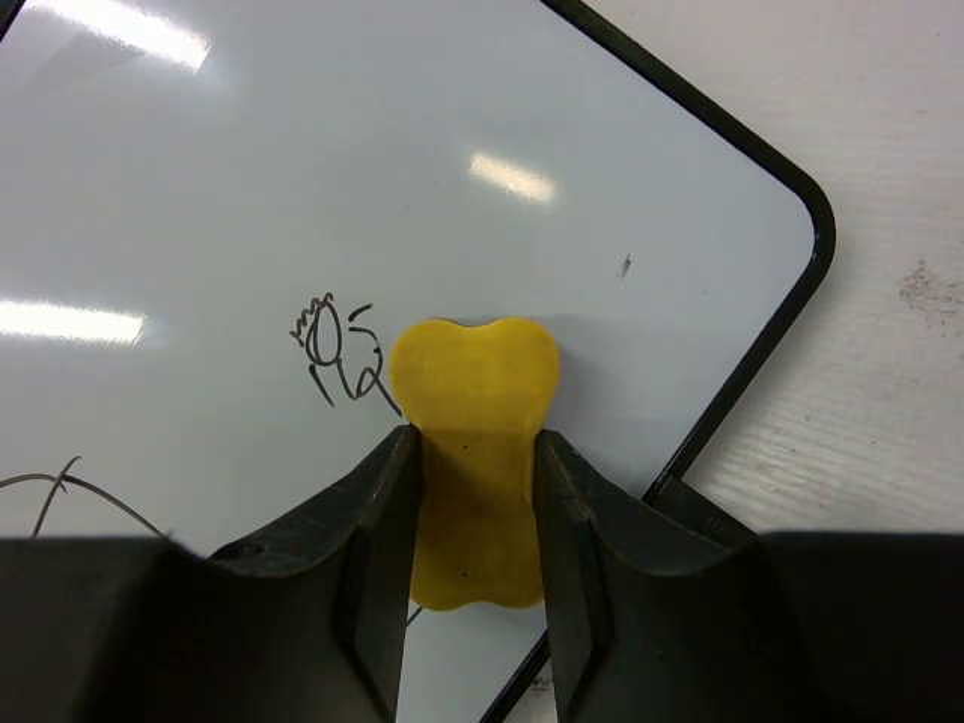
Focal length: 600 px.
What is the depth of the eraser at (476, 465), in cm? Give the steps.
True size ≈ 6.5 cm
Endpoints: (473, 326), (479, 602)
Size in pixels = √((479 - 473)² + (602 - 326)²) = 276 px
Depth = focal length × true size / size in pixels = 600 × 6.5 / 276 = 14.1 cm
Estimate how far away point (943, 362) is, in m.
0.15
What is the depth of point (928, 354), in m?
0.16
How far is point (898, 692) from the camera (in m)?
0.03
